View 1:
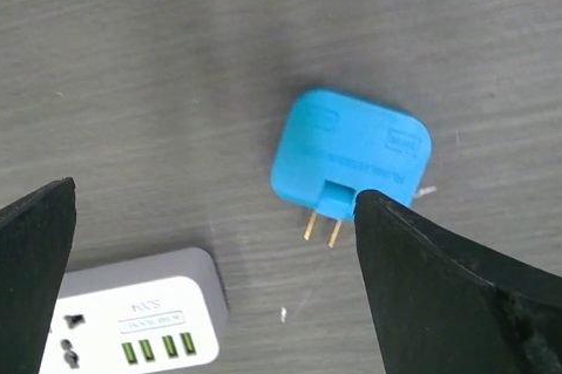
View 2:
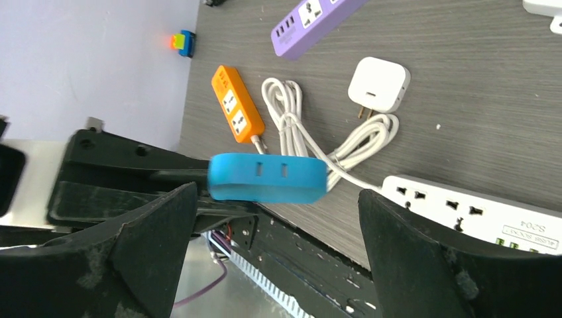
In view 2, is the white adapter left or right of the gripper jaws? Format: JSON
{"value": "right"}

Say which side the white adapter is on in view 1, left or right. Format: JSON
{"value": "left"}

